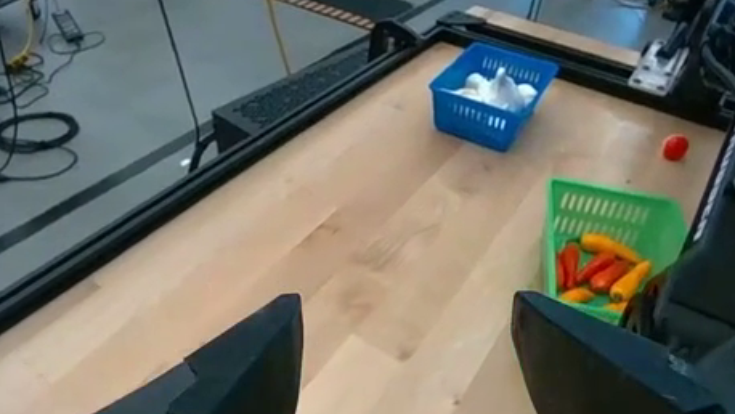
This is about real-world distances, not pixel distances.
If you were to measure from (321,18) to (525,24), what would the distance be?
2372 mm

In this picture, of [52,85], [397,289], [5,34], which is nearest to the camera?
[397,289]

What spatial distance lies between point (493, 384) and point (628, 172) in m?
0.336

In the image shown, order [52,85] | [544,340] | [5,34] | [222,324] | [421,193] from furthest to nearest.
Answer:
[5,34] → [52,85] → [421,193] → [222,324] → [544,340]

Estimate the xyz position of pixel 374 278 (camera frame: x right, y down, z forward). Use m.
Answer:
(0.006, 0.061, 0.443)

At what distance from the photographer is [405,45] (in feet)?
2.523

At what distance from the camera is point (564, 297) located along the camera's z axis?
0.422m

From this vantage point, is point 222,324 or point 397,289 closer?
point 222,324

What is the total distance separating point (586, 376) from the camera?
0.076m

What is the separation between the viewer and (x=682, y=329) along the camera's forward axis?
0.306 metres

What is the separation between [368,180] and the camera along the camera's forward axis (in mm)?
546

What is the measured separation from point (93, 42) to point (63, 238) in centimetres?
151.2

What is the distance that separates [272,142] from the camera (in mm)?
575

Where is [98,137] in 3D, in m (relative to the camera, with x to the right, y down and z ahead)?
(-1.077, -0.279, 2.066)

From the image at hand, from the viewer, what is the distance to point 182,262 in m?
0.441

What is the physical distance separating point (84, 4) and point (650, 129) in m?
3.341

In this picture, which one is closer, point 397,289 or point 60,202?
point 397,289

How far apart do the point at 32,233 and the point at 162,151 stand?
1.834ft

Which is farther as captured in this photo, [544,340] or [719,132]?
[719,132]

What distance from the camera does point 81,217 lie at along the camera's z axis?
5.605ft

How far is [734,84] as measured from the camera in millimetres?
353

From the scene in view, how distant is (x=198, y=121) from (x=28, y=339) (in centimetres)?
191.8

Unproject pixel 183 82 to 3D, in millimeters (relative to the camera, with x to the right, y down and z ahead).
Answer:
(-854, -576, 2422)
